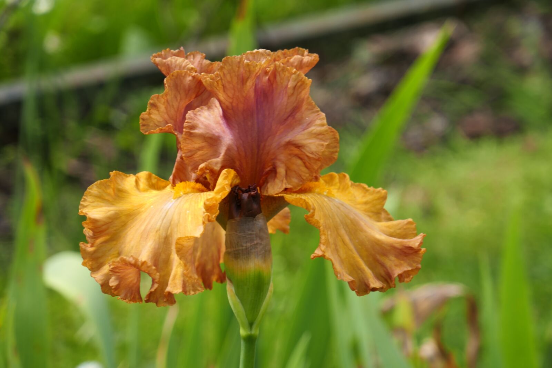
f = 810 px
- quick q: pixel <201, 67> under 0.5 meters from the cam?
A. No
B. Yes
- B
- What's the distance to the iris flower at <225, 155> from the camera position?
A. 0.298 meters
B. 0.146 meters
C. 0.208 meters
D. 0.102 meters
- A
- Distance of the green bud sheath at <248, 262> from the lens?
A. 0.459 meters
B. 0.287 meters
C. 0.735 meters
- B
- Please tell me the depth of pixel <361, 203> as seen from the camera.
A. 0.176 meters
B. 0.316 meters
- B
